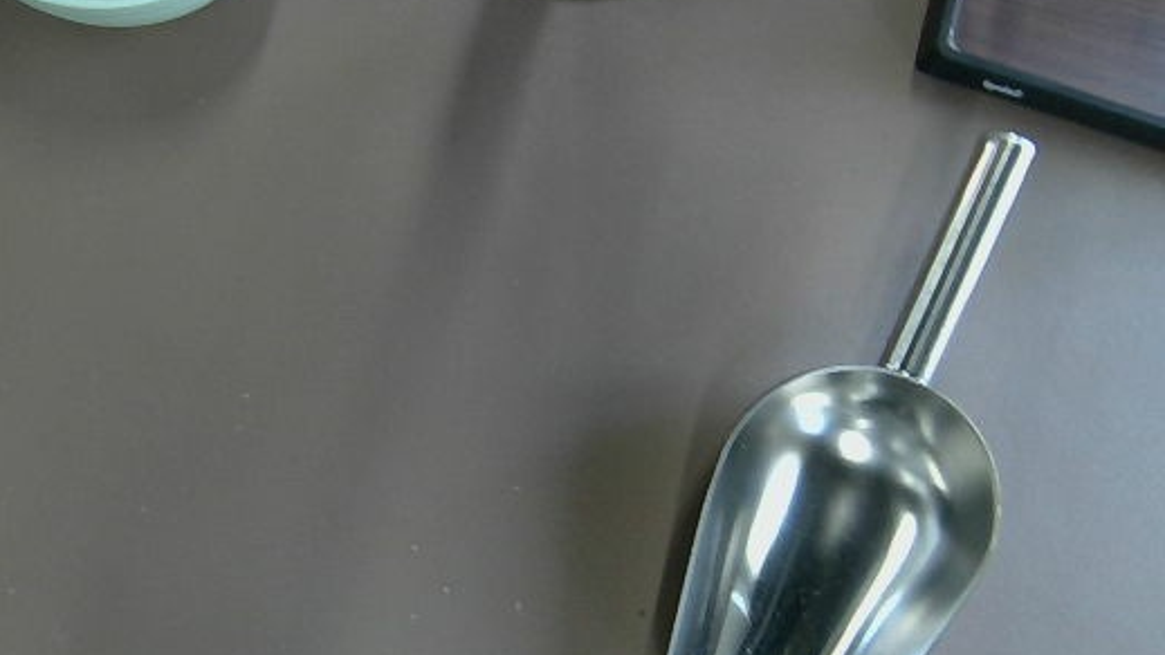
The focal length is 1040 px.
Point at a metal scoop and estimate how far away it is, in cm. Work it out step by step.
Position in the image: (847, 517)
Edges: (768, 394), (997, 509)
Span in pixels = sqrt((997 - 768)^2 + (509 - 394)^2) = 256 px
Real span ≈ 8.6 cm
Depth = focal length * real span / span in pixels = 1040 * 8.6 / 256 = 34.9 cm
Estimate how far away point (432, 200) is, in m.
0.40
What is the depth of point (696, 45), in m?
0.42
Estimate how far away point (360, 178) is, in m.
0.40
